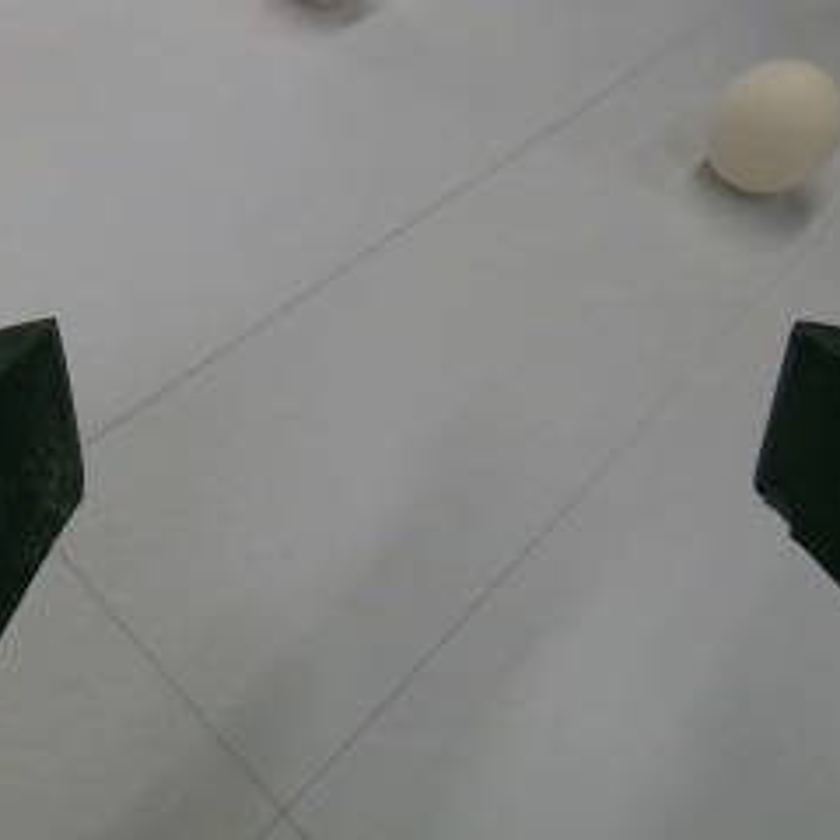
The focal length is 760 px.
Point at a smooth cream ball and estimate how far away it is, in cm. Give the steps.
Pixel: (775, 131)
Endpoints: (777, 61), (777, 190)
Size in the image = 190 − 61 = 129 px
True size ≈ 3.8 cm
Distance from the camera = focal length × true size ÷ size in the image = 760 × 3.8 ÷ 129 = 22.4 cm
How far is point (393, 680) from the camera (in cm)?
15.3
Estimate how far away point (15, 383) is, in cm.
8.0
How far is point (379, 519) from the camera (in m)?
0.174
